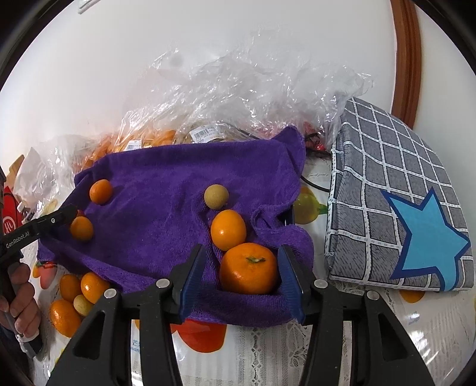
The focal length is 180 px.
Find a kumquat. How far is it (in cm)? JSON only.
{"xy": [228, 229], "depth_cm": 14.9}
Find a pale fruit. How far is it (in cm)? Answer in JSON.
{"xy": [216, 196], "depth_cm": 18.9}
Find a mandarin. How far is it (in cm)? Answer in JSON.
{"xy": [248, 269], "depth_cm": 11.2}
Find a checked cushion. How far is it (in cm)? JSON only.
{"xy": [395, 193], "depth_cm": 16.7}
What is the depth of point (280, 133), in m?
0.252
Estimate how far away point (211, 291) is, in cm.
10.5
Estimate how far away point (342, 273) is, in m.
0.120
